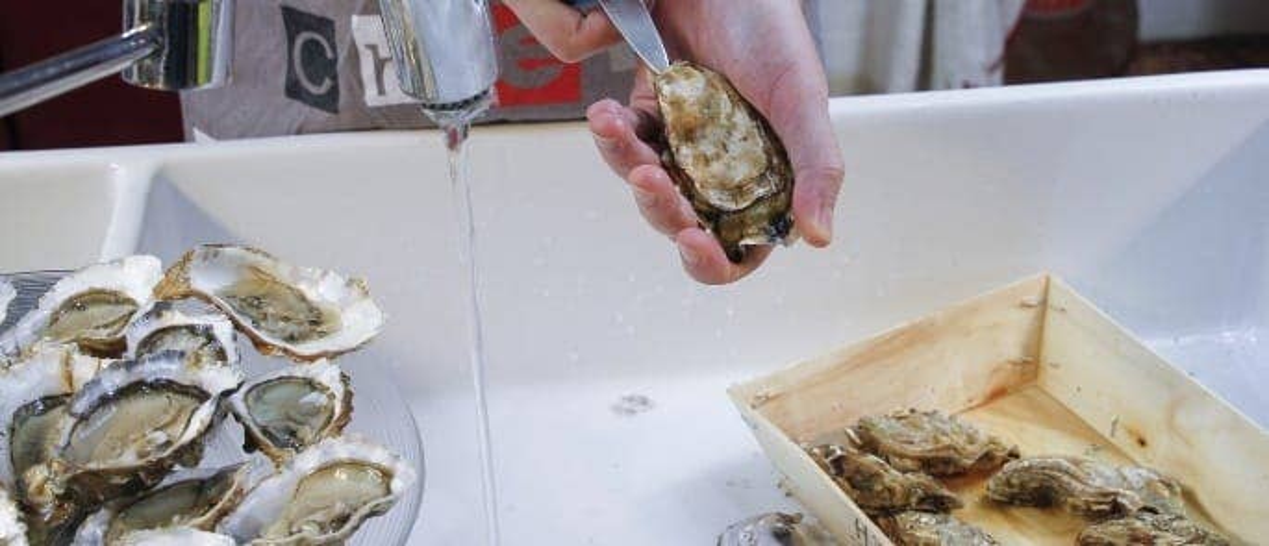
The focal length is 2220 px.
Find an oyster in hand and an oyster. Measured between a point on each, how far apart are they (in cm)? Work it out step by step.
Oyster in hand: pixel (725, 160), depth ≈ 102.8 cm
Oyster: pixel (278, 300), depth ≈ 102.6 cm
Offset across the image ≈ 21.7 cm
Depth offset = 102.8 − 102.6 = 0.2 cm
Total distance = √(offset across the image² + depth offset²) = √(21.7² + 0.2²) = 21.7 cm
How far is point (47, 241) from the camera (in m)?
1.17
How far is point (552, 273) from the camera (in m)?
1.23
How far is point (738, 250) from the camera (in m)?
1.03
